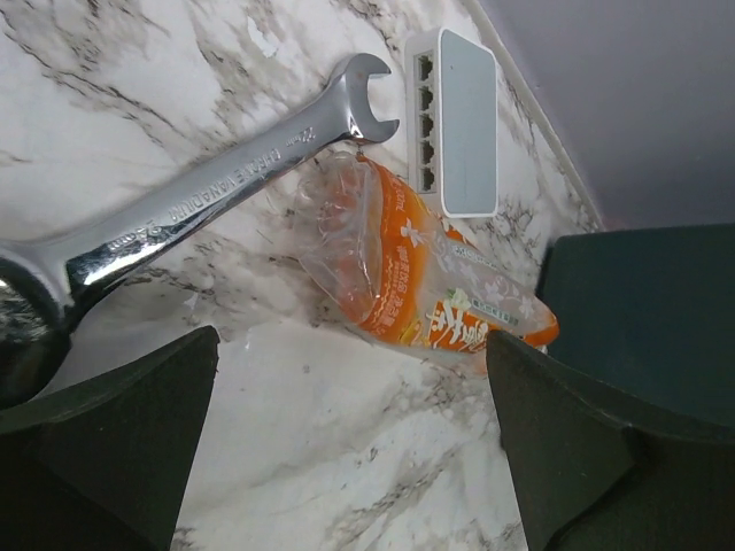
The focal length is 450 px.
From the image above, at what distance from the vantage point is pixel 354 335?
0.23 metres

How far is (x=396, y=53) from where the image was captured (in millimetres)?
244

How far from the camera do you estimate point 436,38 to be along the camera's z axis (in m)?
0.24

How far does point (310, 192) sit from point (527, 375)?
132mm

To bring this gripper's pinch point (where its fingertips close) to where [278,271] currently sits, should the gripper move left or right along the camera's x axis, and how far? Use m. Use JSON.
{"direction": "left", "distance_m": 0.033}

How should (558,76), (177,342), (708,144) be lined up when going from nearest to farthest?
1. (177,342)
2. (558,76)
3. (708,144)

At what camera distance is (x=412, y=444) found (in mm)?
278

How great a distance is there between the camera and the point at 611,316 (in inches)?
14.00

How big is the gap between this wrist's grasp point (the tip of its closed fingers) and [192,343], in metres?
0.05

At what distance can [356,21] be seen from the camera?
21.9cm

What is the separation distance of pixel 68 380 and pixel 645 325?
14.21 inches

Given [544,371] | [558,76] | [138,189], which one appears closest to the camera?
[544,371]

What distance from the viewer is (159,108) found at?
152 mm

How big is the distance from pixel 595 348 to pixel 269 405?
0.27 metres

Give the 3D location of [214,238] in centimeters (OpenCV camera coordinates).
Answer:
(-6.0, -1.6, 17.0)

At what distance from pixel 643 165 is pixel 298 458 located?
445 mm

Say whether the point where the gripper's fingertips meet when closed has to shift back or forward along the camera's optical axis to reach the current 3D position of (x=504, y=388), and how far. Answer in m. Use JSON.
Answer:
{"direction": "back", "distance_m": 0.021}

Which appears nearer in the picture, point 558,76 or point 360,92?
point 360,92

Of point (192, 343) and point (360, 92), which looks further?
point (360, 92)

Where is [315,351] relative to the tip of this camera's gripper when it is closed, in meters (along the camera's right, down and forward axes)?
(-0.020, 0.014, 0.063)

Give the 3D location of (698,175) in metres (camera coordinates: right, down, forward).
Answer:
(0.326, -0.105, 0.442)

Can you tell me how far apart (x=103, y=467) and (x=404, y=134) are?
21.5 centimetres

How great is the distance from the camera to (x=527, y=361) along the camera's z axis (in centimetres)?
11.1

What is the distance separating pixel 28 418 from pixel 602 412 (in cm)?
9.9

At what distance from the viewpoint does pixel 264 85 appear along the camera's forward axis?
0.18 m

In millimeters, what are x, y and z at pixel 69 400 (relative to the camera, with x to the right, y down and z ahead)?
(-59, 23, 86)

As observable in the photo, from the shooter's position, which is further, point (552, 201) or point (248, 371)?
point (552, 201)
